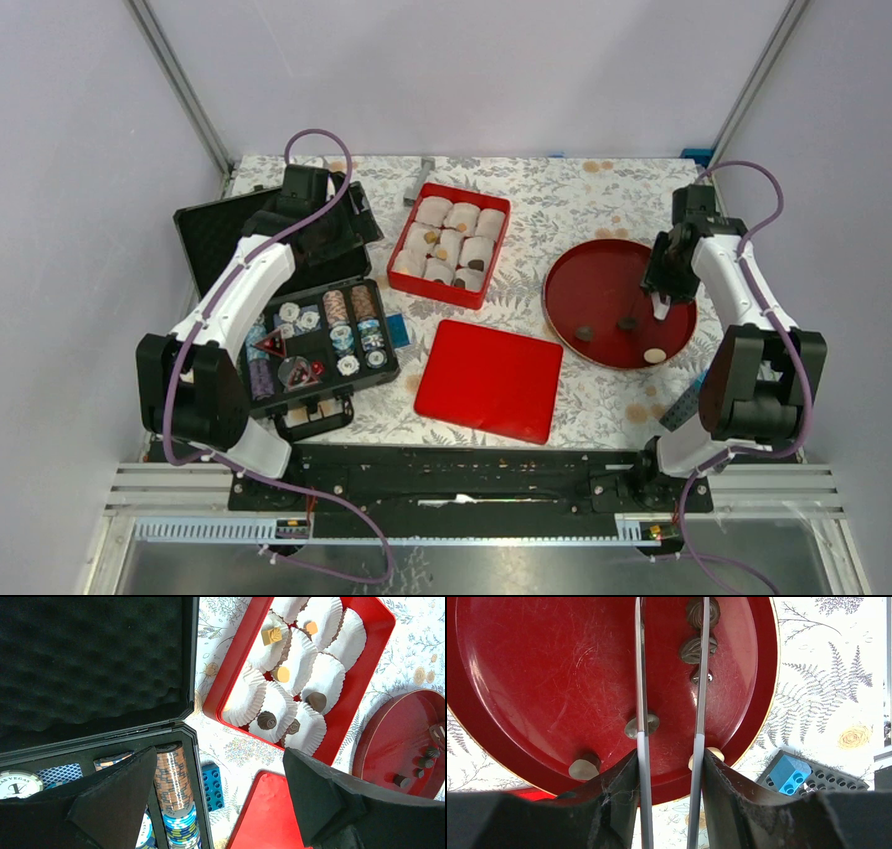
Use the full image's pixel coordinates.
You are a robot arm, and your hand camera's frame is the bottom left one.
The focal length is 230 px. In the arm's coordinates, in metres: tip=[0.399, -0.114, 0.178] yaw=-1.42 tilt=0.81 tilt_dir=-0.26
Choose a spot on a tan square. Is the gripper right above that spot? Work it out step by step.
Tan square: at (271, 635)
Going straight down, the gripper lands at: (182, 728)
Error right in the picture ≈ 0.131 m
Error up in the picture ≈ 0.117 m
Picture right, in the arm's axes = (cos(yaw), sin(yaw)) = (cos(-1.42), sin(-1.42)) = (0.150, -0.989)
Picture up, in the arm's axes = (-sin(yaw), cos(yaw)) = (0.989, 0.150)
Move = error right × picture right + error up × picture up = 0.131 × (0.150, -0.989) + 0.117 × (0.989, 0.150) = (0.135, -0.112) m
Target = tip + move = (0.399, -0.114) + (0.135, -0.112) = (0.534, -0.226) m
Distance to move = √(0.135² + (-0.112)²) = 0.175 m
Lined up (within 0.02 m)? 0.175 ≥ 0.02, so no
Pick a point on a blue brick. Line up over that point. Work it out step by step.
Blue brick: at (212, 786)
Going straight down, the gripper lands at: (182, 728)
Error right in the picture ≈ 0.047 m
Error up in the picture ≈ -0.090 m
Picture right, in the arm's axes = (cos(yaw), sin(yaw)) = (cos(-1.42), sin(-1.42)) = (0.150, -0.989)
Picture up, in the arm's axes = (-sin(yaw), cos(yaw)) = (0.989, 0.150)
Move = error right × picture right + error up × picture up = 0.047 × (0.150, -0.989) + (-0.090) × (0.989, 0.150) = (-0.082, -0.060) m
Target = tip + move = (0.399, -0.114) + (-0.082, -0.060) = (0.317, -0.174) m
Distance to move = √((-0.082)² + (-0.060)²) = 0.102 m
Already lined up (within 0.02 m)? 0.102 ≥ 0.02, so no
